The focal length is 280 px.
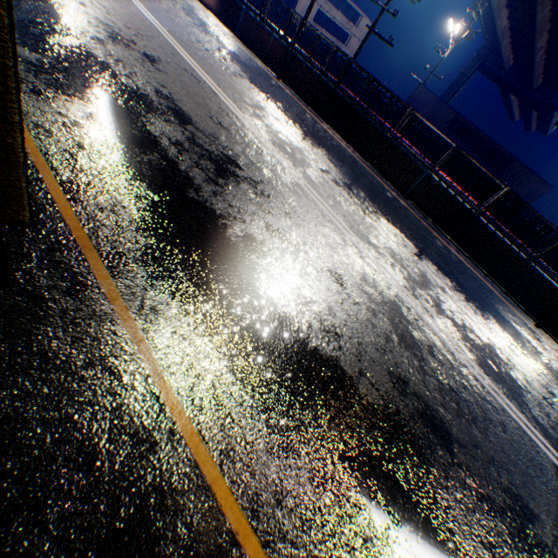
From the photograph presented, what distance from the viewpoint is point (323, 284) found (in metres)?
5.35

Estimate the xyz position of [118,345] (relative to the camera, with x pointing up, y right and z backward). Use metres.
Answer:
(-0.69, -1.65, -2.87)

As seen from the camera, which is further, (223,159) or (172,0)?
(172,0)

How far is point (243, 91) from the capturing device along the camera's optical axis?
10.5m

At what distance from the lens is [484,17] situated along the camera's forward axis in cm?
3272

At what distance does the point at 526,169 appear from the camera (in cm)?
2945

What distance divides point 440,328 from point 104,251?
6960 millimetres

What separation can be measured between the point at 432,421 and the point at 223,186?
18.7ft

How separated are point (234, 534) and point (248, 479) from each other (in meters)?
0.40

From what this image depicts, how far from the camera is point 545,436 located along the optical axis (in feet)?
19.5

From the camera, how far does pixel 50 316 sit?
2.73 metres

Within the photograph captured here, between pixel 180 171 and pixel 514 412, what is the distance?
8.47 metres

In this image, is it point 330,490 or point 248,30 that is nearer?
point 330,490

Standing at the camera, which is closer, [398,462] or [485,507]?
[398,462]

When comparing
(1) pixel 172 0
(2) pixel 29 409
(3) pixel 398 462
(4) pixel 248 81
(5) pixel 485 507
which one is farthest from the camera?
(1) pixel 172 0

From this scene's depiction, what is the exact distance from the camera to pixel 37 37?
5703 mm

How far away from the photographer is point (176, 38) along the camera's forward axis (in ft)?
34.2

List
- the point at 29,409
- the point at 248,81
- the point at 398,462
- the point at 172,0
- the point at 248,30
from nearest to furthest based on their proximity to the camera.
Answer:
the point at 29,409 < the point at 398,462 < the point at 248,81 < the point at 172,0 < the point at 248,30

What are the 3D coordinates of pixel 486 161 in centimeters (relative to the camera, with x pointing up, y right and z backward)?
(1344, 2374, -3198)

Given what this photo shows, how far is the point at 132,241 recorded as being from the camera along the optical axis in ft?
12.3

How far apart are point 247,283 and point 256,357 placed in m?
1.21

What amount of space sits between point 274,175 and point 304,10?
5117 centimetres

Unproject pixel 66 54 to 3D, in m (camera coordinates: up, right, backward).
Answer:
(4.73, -4.47, -5.88)
